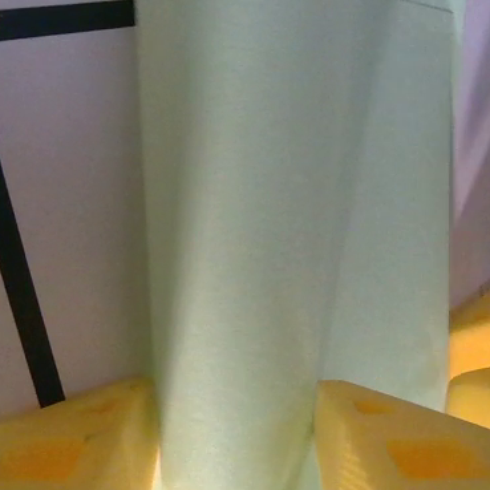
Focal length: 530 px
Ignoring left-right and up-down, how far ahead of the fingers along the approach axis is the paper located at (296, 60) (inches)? The paper located at (296, 60): 1.1 in.
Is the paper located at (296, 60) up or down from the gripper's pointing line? It's up.
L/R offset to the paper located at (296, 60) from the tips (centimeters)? Around 1.1 cm to the right.
